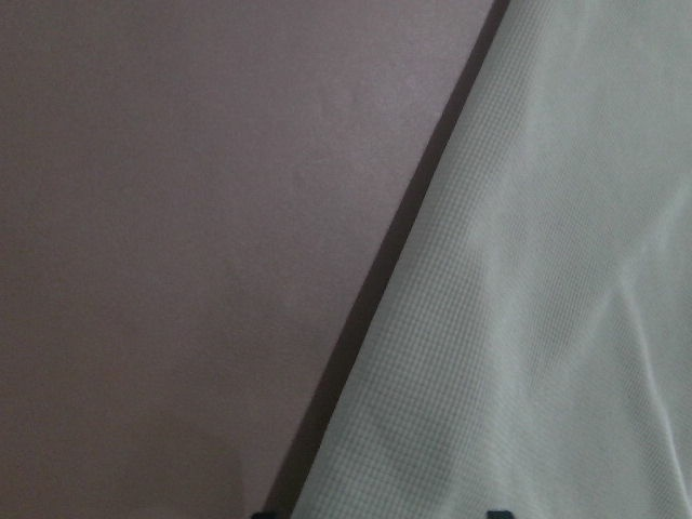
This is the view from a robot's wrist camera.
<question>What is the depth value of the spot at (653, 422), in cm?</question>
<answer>roughly 26.0 centimetres</answer>
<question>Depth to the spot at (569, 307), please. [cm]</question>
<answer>roughly 23.1 centimetres</answer>
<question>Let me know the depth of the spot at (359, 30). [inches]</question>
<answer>roughly 7.3 inches</answer>
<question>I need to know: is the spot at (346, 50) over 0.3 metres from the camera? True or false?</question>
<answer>false</answer>
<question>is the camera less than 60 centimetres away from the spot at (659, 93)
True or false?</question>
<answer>true</answer>
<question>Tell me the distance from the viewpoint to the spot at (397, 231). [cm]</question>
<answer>roughly 18.9 centimetres</answer>
